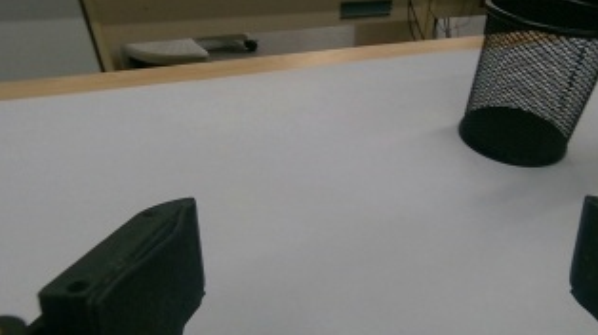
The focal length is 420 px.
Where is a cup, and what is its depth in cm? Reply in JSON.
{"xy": [549, 33], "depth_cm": 24.3}
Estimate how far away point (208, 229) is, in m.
0.23
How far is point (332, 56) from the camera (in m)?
0.50
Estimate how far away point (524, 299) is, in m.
0.20
